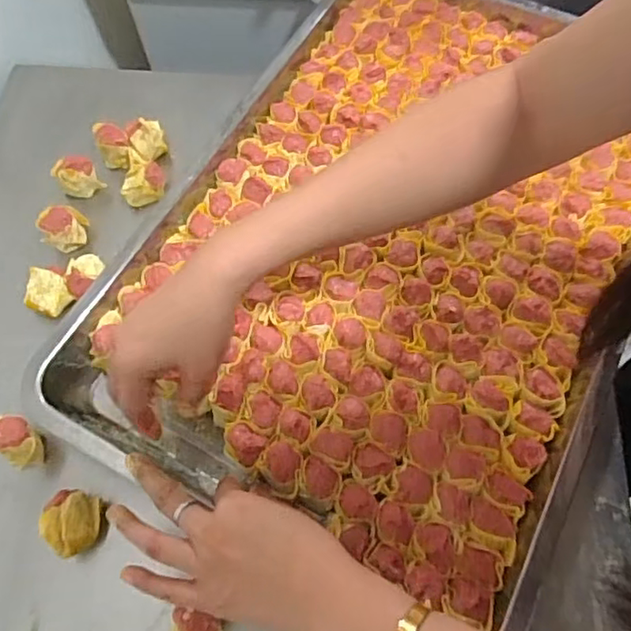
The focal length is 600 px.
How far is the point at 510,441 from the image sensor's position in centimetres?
44.1

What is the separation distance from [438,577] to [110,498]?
25.1 cm

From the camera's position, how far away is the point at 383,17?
62.6 cm

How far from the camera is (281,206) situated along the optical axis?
1.183 ft

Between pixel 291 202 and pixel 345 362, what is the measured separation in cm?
15.5

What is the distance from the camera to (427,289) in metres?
0.493

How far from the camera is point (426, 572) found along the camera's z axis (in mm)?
402

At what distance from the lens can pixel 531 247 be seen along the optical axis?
506 millimetres

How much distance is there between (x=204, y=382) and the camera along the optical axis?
38.8cm

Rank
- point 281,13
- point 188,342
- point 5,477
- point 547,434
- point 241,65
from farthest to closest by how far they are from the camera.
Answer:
point 241,65 → point 281,13 → point 5,477 → point 547,434 → point 188,342

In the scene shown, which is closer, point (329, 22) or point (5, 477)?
point (5, 477)

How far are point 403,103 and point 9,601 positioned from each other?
53.3 centimetres

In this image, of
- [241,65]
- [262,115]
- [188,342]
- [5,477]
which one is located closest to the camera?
[188,342]

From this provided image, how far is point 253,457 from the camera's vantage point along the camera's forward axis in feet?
1.445

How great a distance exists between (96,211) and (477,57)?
1.359 ft

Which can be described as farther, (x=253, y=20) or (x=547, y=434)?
(x=253, y=20)

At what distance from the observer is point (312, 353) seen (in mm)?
473

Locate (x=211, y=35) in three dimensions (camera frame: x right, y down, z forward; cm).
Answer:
(-14.7, -39.5, 83.7)

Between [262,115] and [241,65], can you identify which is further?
[241,65]

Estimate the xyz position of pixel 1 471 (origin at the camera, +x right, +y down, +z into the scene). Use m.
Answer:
(-0.251, 0.125, 0.494)

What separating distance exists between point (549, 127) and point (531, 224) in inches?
7.71

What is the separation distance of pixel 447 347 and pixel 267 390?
144 millimetres

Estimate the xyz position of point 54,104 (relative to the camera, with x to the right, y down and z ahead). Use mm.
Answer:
(-277, -225, 639)
